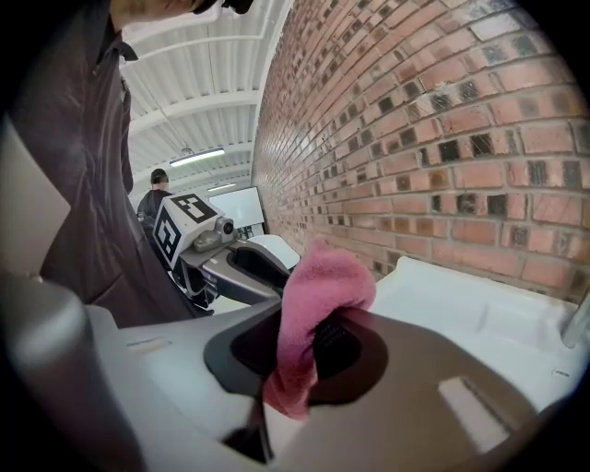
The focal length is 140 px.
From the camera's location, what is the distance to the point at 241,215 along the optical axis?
3.50 meters

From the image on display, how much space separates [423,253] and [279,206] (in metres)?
1.67

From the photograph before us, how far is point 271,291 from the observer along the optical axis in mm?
129

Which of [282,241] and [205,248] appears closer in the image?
[205,248]

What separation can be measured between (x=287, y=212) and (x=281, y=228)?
543 millimetres

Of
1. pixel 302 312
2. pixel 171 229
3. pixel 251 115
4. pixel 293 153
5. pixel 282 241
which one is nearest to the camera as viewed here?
pixel 302 312

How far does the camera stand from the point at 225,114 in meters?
2.08

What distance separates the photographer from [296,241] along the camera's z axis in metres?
1.53

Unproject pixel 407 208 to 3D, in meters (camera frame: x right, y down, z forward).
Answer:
(0.325, -0.070, 0.343)

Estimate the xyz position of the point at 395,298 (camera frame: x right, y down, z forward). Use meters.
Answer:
(0.249, 0.166, 0.288)

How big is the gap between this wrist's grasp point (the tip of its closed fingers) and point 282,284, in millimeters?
91

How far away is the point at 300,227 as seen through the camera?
126.2cm

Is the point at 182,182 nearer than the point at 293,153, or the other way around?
the point at 293,153

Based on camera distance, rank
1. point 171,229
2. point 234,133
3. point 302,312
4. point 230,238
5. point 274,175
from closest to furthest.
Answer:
1. point 302,312
2. point 171,229
3. point 230,238
4. point 274,175
5. point 234,133

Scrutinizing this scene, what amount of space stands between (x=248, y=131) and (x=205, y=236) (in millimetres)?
3853

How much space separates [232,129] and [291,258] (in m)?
3.23

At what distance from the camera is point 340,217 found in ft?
2.21

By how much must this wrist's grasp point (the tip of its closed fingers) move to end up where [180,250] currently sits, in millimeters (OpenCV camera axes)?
(-121, -34, 19)

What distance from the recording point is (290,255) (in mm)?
1573

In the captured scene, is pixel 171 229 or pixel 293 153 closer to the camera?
pixel 171 229

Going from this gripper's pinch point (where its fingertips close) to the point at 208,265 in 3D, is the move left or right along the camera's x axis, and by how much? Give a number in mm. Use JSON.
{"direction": "left", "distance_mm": 90}

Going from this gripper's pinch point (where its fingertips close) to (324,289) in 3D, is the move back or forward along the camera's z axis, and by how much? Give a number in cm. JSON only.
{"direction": "back", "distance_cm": 3.6}

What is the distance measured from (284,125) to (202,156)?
2.99 metres

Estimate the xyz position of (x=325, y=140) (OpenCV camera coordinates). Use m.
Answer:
(0.139, -0.447, 0.597)

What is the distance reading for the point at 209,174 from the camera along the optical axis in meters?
4.15

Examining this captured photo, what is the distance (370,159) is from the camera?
41.5 cm

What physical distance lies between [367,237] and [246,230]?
354.8 cm
